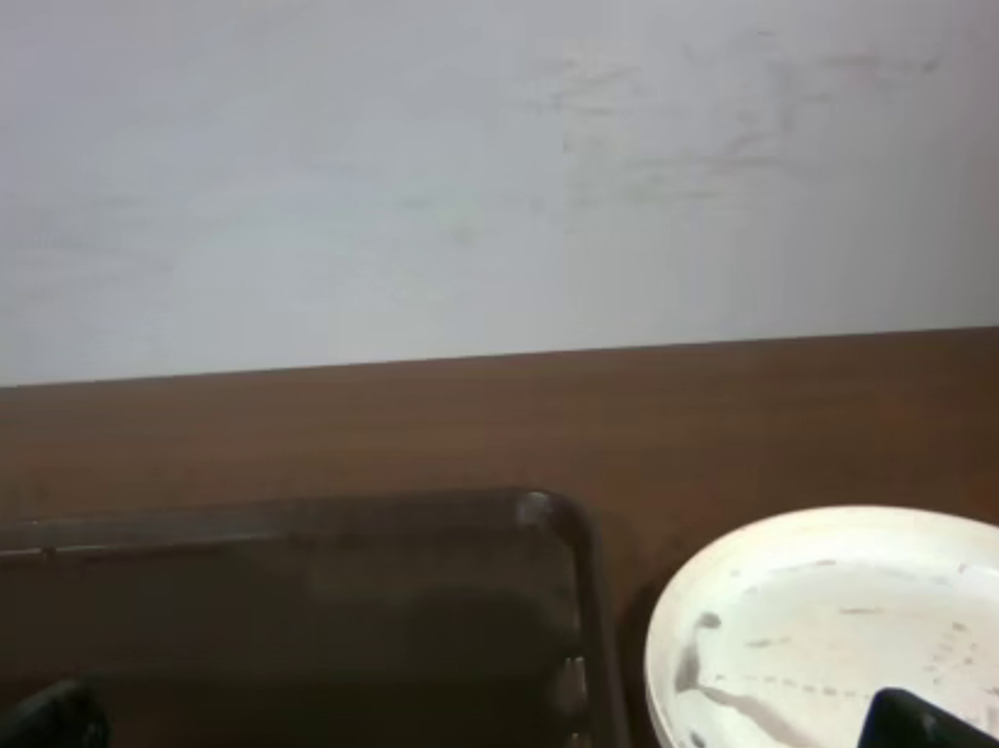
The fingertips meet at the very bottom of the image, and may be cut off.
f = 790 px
Q: The tray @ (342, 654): nearer than 40 cm to the end effector's fingertips?
A: yep
Q: How far is it, along the gripper's heading, from the fingertips to the plate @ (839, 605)? Answer in centimetres.
A: 20.0 cm from the fingertips.
Q: Gripper needs to go left or right to reach the plate?
A: Easy: right.
